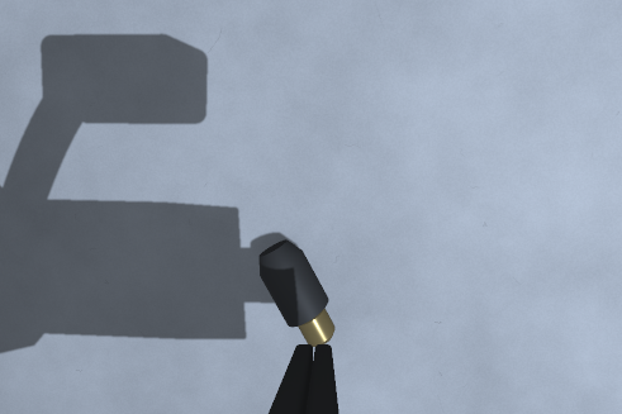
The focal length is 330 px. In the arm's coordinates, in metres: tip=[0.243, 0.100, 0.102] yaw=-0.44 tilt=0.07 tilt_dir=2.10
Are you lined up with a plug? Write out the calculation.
Plug: at (297, 291)
Where the gripper would land: (331, 283)
Error right in the image ≈ -0.011 m
Error up in the image ≈ 0.005 m, ignoring height (the point only appears below the landing spot because of the viewpoint)
Image right, in the arm's axes = (cos(yaw), sin(yaw)) = (cos(-0.44), sin(-0.44)) = (0.905, -0.426)
Image up, in the arm's axes = (-sin(yaw), cos(yaw)) = (0.426, 0.905)
Move = error right * image right + error up * image up = -0.011 * (0.905, -0.426) + 0.005 * (0.426, 0.905) = (-0.008, 0.009) m
New position = tip + move = (0.243, 0.100) + (-0.008, 0.009) = (0.235, 0.109) m
Length of the move = sqrt((-0.008)^2 + 0.009^2) = 0.012 m
Lined up (within 0.02 m)? 0.012 < 0.02, so yes
